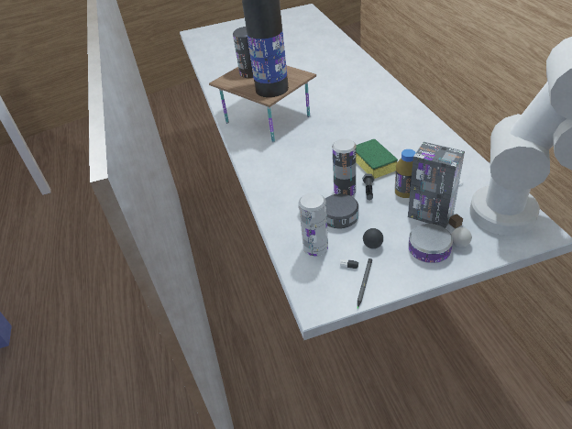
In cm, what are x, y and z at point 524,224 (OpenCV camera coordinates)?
(48.1, 1.9, 98.4)

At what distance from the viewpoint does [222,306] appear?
196.5cm

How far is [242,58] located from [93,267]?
1329mm

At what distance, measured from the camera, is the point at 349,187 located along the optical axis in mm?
1121

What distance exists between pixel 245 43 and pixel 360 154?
42.7cm

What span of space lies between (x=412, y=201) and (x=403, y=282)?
0.627 feet

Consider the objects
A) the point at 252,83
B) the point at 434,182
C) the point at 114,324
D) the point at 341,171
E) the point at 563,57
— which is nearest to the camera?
the point at 563,57

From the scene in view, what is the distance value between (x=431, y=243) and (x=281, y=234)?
1.036ft

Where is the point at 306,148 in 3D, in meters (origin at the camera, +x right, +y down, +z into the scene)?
(0.055, -0.178, 1.310)

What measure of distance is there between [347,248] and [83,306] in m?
1.434

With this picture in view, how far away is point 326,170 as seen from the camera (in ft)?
4.026

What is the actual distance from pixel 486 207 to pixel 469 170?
0.179 metres

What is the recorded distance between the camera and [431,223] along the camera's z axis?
1.050 meters

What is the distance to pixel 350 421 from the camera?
157.3cm

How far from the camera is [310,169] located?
1.239 meters

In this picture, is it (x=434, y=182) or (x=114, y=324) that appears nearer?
(x=434, y=182)

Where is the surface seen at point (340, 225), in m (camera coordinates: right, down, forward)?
(0.118, 0.023, 1.057)

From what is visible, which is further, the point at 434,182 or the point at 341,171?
the point at 341,171

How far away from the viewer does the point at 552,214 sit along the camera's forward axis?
136.7 centimetres

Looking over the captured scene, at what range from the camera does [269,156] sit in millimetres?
1298

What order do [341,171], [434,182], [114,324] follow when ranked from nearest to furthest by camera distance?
1. [434,182]
2. [341,171]
3. [114,324]

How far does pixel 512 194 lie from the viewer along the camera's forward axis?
0.966 meters
